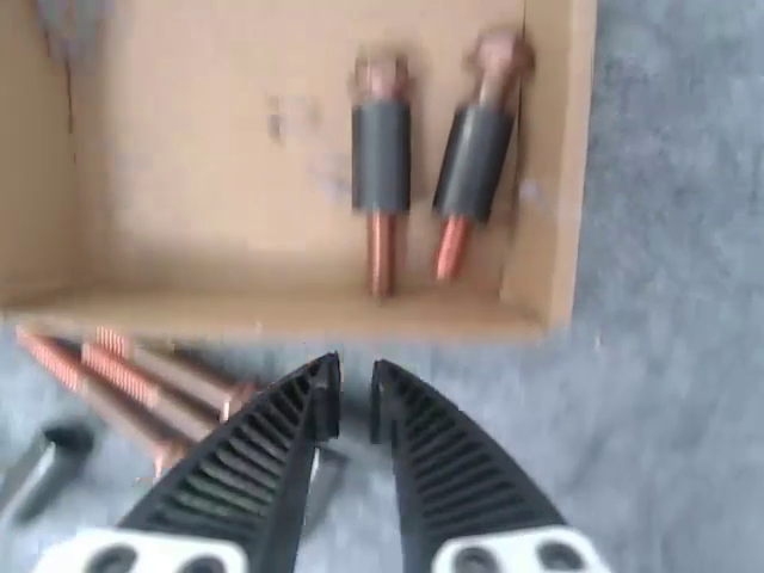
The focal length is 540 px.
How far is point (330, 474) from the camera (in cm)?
19.6
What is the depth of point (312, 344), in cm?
19.0
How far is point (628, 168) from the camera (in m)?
0.175
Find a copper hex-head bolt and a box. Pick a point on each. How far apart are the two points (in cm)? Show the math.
Copper hex-head bolt: pixel (499, 59), depth: about 16.4 cm
Box: pixel (176, 161), depth: about 18.6 cm
Difference in the image plane: about 10.9 cm
Depth difference = 18.6 - 16.4 = 2.2 cm
Straight-line distance = sqrt(difference in the image plane^2 + depth difference^2) = sqrt(10.9^2 + 2.2^2) = 11.1 cm
